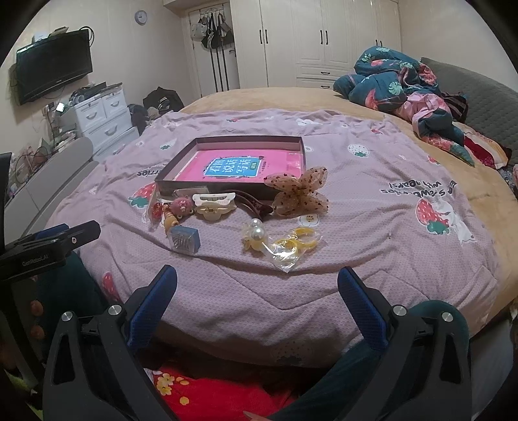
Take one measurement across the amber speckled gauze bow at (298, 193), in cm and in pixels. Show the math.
Actual span ≈ 6.3 cm
Endpoints: (295, 177), (302, 215)
Apparent span = √((302 - 295)² + (215 - 177)²) = 39 px
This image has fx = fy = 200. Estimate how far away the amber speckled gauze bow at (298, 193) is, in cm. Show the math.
Depth = focal length · actual span / apparent span = 200 · 6.3 / 39 = 32.3 cm
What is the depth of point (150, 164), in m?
0.507
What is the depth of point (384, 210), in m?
0.301
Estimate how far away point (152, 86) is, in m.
1.958
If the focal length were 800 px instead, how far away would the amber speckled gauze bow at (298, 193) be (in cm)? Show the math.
Depth = focal length · actual span / apparent span = 800 · 6.3 / 39 = 129.2 cm
